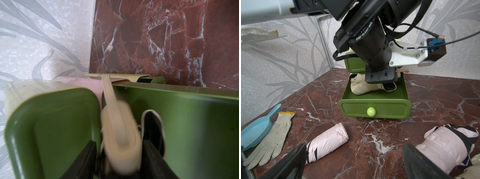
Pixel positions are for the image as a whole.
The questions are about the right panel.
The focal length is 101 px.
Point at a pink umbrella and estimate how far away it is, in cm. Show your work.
Pixel: (328, 138)
Edge pixels: (318, 135), (329, 152)
Size in the image = sqrt((329 - 318)^2 + (152 - 135)^2) = 20 px
Physical size ≈ 5.9 cm
Distance = focal length * physical size / size in the image = 101 * 5.9 / 20 = 29.8 cm
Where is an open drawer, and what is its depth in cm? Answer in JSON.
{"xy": [385, 108], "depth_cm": 27.4}
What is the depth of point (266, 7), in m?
0.116
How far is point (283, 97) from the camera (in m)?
0.710
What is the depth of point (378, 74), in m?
0.221
